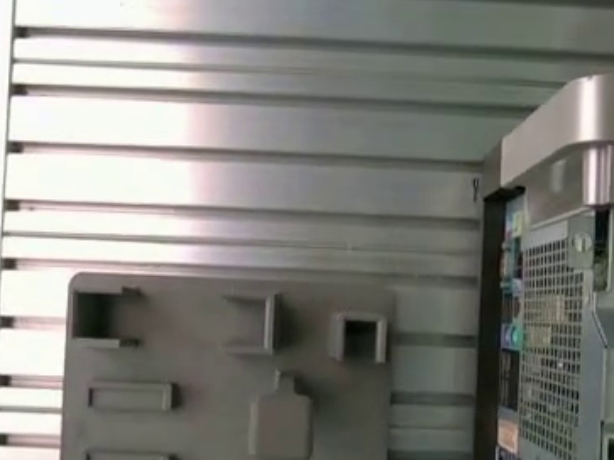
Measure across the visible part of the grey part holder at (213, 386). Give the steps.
Real size ≈ 21.7 cm
Edges: (63, 427), (388, 440)
Size in the image = √((388 − 63)² + (440 − 427)²) = 325 px
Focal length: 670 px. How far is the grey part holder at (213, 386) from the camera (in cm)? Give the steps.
Distance from the camera = focal length × real size / size in the image = 670 × 21.7 / 325 = 44.7 cm
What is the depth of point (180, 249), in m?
0.46
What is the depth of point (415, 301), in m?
0.46
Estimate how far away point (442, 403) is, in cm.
45.8
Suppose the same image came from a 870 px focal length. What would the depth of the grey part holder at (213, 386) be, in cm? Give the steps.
Distance from the camera = focal length × real size / size in the image = 870 × 21.7 / 325 = 58.1 cm
